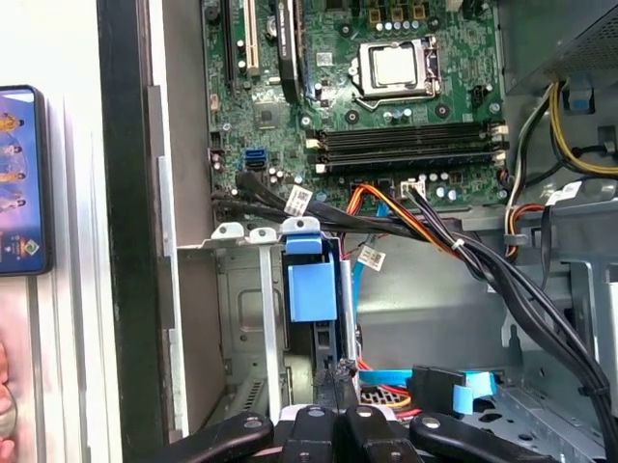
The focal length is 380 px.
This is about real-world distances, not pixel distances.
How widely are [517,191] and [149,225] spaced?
277mm

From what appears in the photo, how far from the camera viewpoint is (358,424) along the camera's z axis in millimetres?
106

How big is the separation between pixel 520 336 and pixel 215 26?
342 millimetres

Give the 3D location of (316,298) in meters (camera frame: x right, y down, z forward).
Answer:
(0.003, 0.029, 0.175)

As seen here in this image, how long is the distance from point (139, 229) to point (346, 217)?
130mm

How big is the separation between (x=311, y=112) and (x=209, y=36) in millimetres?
109

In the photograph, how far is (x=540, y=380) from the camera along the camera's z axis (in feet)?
0.95

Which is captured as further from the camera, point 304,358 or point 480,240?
point 480,240

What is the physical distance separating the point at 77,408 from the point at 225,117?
0.29m

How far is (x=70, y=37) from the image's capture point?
34.2 centimetres

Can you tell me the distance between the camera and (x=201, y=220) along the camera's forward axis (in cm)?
28.9

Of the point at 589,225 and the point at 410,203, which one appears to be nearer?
the point at 589,225

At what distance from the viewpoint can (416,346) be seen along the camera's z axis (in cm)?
33.0

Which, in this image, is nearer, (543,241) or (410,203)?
(543,241)

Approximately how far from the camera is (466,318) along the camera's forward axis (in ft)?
1.08

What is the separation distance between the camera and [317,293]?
0.17 metres

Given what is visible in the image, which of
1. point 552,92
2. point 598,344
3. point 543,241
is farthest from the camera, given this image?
point 552,92

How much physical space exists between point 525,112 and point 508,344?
19.6 centimetres

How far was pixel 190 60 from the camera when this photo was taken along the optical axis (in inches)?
11.50

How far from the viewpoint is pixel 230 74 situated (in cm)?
31.0

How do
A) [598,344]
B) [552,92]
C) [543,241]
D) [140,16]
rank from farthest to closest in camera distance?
[552,92], [543,241], [598,344], [140,16]

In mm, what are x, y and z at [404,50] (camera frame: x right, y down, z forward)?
(78, -153, 313)

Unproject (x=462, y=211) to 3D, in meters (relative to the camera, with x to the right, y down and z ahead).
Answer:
(0.129, -0.020, 0.321)
